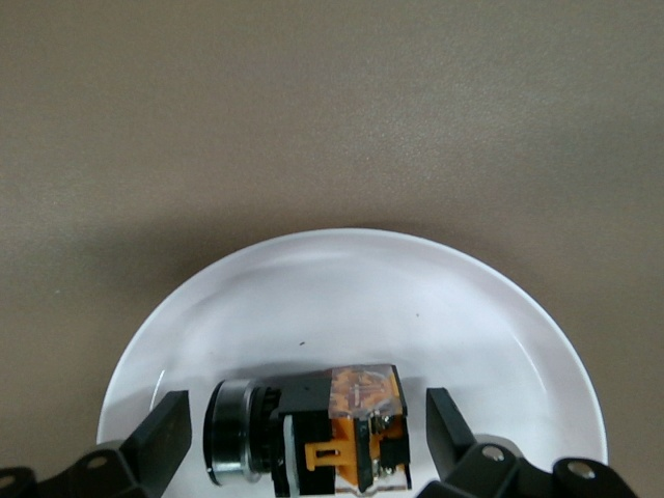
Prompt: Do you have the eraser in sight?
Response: No

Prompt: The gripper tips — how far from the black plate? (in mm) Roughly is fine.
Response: There isn't a black plate in this view.

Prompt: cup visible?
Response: No

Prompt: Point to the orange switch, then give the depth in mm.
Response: (323, 430), 127 mm

